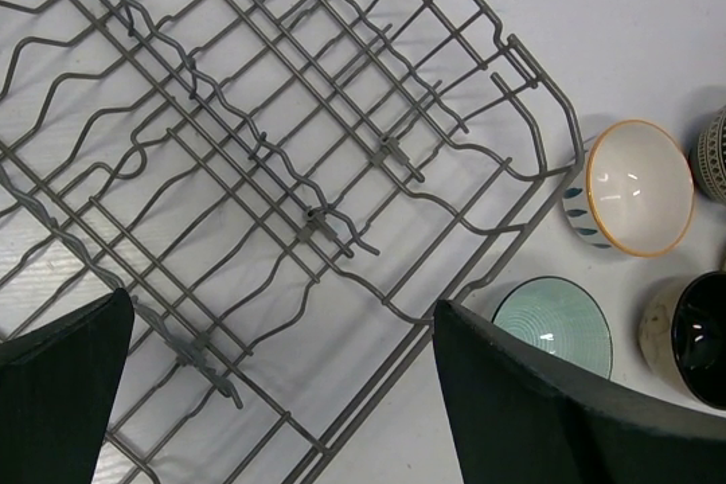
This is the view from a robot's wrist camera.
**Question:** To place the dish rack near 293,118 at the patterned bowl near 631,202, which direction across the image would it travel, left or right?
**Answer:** right

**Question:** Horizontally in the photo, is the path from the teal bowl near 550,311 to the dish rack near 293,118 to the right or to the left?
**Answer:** left

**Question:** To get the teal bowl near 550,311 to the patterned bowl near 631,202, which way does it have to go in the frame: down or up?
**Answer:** up

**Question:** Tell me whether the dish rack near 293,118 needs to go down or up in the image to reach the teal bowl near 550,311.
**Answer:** down

